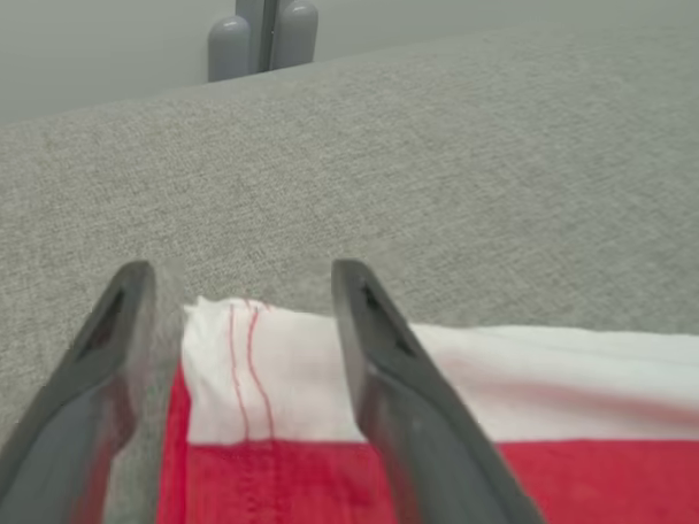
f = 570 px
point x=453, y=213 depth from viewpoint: 189 mm.
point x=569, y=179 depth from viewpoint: 212 mm.
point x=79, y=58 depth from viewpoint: 400 mm.
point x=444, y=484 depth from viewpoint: 70 mm.
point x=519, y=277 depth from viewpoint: 175 mm.
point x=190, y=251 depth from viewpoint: 163 mm.
